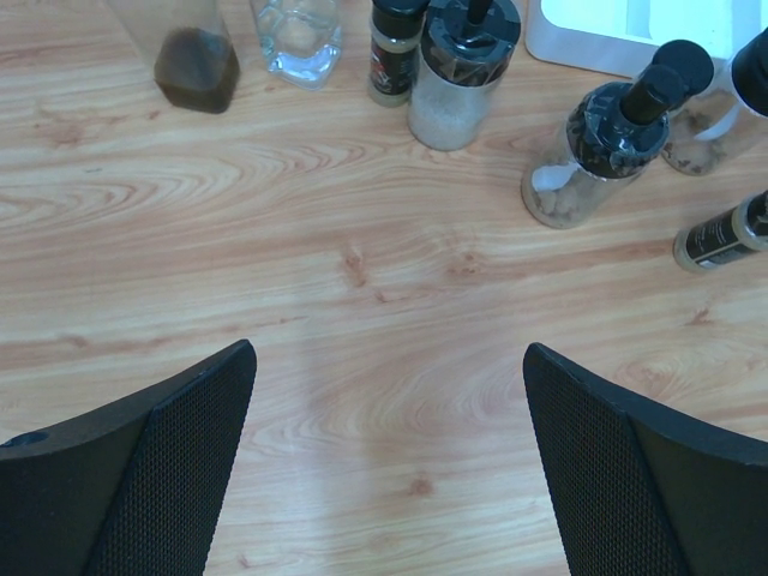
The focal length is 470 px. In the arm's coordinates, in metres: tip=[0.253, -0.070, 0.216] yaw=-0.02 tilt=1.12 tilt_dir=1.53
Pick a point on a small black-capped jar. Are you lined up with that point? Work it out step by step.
Small black-capped jar: pixel (396, 18)
Spot straight below the gripper: (375, 389)
Offset right in the image ≈ 0.006 m
Offset up in the image ≈ 0.232 m
Image right, in the arm's axes = (cos(yaw), sin(yaw)) = (cos(-0.02), sin(-0.02)) = (1.000, -0.020)
Image up, in the arm's axes = (-sin(yaw), cos(yaw)) = (0.020, 1.000)
Move = offset right * image right + offset up * image up = 0.006 * (1.000, -0.020) + 0.232 * (0.020, 1.000) = (0.011, 0.232) m
Target = tip + move = (0.253, -0.070) + (0.011, 0.232) = (0.264, 0.162) m
Length of the move = sqrt(0.011^2 + 0.232^2) = 0.232 m
Lined up (within 0.02 m)? 0.232 >= 0.02, so no
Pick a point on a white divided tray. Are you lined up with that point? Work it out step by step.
White divided tray: pixel (612, 36)
Spot straight below the gripper: (375, 389)
Offset right in the image ≈ 0.186 m
Offset up in the image ≈ 0.281 m
Image right, in the arm's axes = (cos(yaw), sin(yaw)) = (cos(-0.02), sin(-0.02)) = (1.000, -0.020)
Image up, in the arm's axes = (-sin(yaw), cos(yaw)) = (0.020, 1.000)
Move = offset right * image right + offset up * image up = 0.186 * (1.000, -0.020) + 0.281 * (0.020, 1.000) = (0.192, 0.277) m
Target = tip + move = (0.253, -0.070) + (0.192, 0.277) = (0.445, 0.207) m
Length of the move = sqrt(0.192^2 + 0.277^2) = 0.337 m
Lined up (within 0.02 m)? 0.337 >= 0.02, so no
